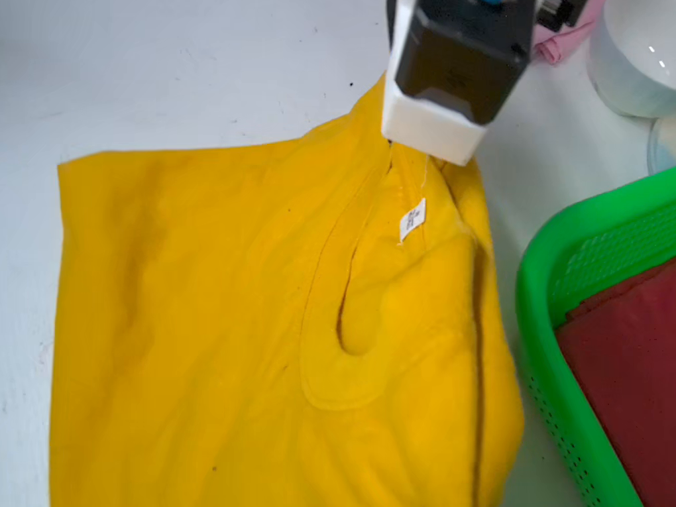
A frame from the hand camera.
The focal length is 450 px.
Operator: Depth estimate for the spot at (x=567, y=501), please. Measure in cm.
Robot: From where the picture was taken, the spot at (x=567, y=501) is about 25.0 cm away.
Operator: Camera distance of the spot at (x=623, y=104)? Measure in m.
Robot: In camera coordinates, the spot at (x=623, y=104) has a depth of 0.357 m.
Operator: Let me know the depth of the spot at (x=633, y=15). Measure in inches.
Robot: The spot at (x=633, y=15) lies at roughly 14.7 in from the camera.
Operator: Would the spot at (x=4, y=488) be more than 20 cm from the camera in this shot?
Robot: Yep.
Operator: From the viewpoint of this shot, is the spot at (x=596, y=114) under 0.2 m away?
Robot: Nope.
